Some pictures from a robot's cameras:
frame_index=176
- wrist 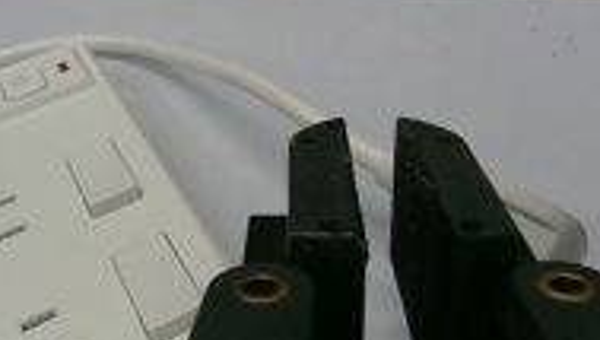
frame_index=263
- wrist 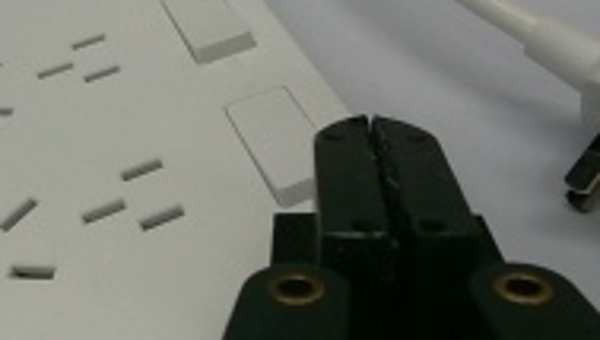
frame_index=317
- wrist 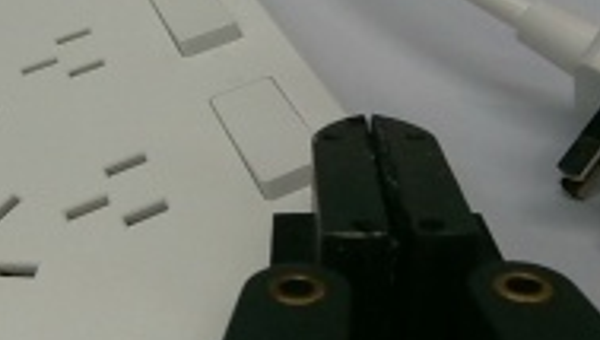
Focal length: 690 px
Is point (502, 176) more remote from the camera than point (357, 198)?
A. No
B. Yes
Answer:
B
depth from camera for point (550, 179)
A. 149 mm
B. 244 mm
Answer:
A
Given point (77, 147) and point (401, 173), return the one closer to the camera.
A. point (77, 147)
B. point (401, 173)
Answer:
B
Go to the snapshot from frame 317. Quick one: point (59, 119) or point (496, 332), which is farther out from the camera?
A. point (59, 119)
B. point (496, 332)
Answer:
A
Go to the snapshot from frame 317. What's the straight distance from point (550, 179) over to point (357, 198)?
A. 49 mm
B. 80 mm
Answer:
B
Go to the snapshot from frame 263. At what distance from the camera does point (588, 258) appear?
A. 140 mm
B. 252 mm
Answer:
A
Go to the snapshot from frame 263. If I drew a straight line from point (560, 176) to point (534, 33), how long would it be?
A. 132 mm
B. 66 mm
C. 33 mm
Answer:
C
